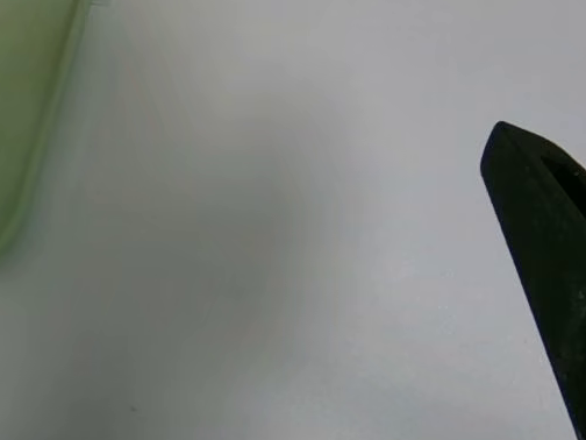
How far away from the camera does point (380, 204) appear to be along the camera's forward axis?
251 mm

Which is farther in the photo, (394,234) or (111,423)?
(394,234)

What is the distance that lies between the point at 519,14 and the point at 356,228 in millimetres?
91

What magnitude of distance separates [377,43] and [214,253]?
8.9 cm

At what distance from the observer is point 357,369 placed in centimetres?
24.2

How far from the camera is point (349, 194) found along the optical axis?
0.821ft

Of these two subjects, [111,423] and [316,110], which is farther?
[316,110]

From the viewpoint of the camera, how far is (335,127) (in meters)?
0.254

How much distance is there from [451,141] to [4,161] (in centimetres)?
14.6

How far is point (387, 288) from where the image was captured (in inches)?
9.72

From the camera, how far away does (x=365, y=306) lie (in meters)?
0.245

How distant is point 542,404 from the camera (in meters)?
0.247

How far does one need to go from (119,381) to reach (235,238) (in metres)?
0.058

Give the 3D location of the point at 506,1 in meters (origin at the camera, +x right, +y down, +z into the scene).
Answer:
(0.069, -0.073, 0.267)

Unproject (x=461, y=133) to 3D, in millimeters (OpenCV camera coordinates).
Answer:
(52, -28, 258)

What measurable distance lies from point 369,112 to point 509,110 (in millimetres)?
44

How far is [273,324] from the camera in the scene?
24.1 centimetres

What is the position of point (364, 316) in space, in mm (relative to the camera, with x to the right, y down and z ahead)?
(20, 29, 245)

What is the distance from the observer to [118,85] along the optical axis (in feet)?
0.812
